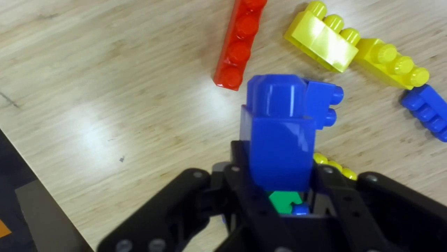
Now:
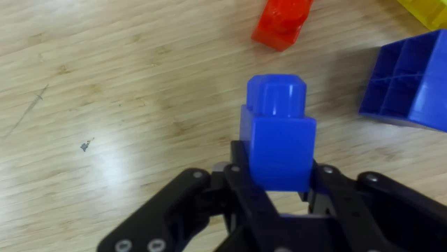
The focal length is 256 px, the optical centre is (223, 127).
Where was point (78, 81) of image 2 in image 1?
[110, 122]
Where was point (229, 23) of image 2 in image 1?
[199, 74]
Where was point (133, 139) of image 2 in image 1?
[151, 150]
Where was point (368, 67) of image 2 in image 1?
hidden
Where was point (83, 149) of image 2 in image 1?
[122, 162]
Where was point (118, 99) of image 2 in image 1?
[138, 128]
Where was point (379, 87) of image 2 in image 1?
hidden
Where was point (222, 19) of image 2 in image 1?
[194, 72]
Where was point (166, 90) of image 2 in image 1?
[166, 119]
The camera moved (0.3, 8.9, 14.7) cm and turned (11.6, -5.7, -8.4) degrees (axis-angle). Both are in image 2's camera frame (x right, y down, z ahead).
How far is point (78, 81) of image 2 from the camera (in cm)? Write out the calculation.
Same point in image 1: (110, 122)
Lens distortion: small
Corrected for the turn = (110, 122) rotated by (-11.6, 5.7, 8.4) degrees = (136, 159)
Shift in y = 159 - 81 = 78 px
Pixels from centre = 159 - 127 = 32 px
Depth = (focal length × move down - pixels from centre × move ahead) / shift = (256 × 8.9 - 32 × 14.7) / 78 = (2278.4 - 470.4) / 78 = 1808 / 78 = 23.2 cm
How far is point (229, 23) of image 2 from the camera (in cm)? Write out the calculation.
Same point in image 1: (199, 74)
Lens distortion: small
Corrected for the turn = (199, 74) rotated by (-11.6, 5.7, 8.4) degrees = (229, 126)
Shift in y = 126 - 23 = 103 px
Pixels from centre = 126 - 127 = -1 px
Depth = (focal length × move down - pixels from centre × move ahead) / shift = (256 × 8.9 - (-1) × 14.7) / 103 = (2278.4 - (-14.7)) / 103 = 2293.1 / 103 = 22.3 cm
